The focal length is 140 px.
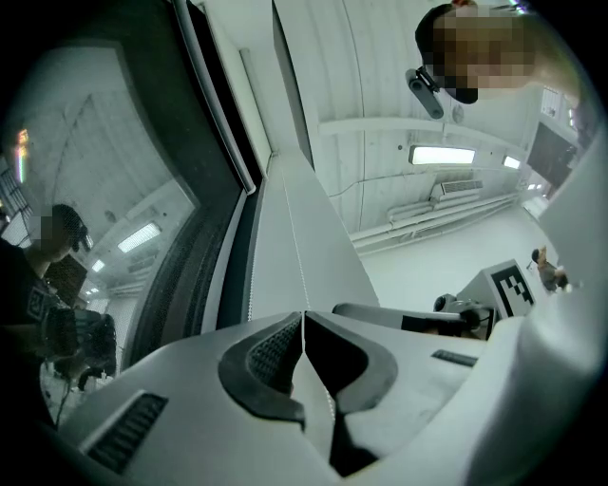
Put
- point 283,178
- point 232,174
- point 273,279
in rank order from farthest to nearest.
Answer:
1. point 283,178
2. point 232,174
3. point 273,279

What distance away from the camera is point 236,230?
34.5 centimetres

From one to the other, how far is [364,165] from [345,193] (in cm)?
41.4

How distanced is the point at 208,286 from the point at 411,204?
266.4 centimetres

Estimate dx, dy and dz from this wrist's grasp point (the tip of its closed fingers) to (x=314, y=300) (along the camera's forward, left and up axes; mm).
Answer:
(138, -10, -51)

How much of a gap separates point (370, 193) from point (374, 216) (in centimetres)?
47.9

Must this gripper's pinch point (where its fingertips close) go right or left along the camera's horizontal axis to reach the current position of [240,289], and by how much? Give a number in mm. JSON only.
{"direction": "left", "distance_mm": 128}

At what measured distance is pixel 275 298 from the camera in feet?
0.869

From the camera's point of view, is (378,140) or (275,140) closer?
(275,140)

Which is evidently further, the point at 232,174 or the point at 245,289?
the point at 232,174

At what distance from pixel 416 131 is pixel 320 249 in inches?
80.27

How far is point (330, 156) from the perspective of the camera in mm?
1376

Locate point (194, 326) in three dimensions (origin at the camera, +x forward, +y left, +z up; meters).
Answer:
(0.158, 0.158, -0.120)

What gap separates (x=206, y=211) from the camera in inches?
10.08

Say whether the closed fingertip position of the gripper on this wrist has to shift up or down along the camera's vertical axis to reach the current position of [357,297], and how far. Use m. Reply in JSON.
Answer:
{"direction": "down", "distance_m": 0.042}

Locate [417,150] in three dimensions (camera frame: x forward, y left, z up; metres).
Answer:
(1.080, -1.141, 0.937)

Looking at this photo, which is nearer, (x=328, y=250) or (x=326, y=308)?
(x=326, y=308)

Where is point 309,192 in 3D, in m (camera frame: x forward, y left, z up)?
(0.492, -0.016, 0.179)

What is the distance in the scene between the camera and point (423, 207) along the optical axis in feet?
6.079

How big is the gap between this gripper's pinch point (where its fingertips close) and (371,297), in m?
0.162

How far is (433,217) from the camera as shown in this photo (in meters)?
1.739

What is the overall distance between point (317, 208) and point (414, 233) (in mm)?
2345

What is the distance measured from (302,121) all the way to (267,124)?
38.6 centimetres

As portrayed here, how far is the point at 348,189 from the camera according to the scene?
5.662 feet

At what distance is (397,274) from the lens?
1960 mm

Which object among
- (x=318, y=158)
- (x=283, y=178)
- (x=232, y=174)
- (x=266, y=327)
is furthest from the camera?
(x=318, y=158)

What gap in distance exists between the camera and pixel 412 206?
6.328ft
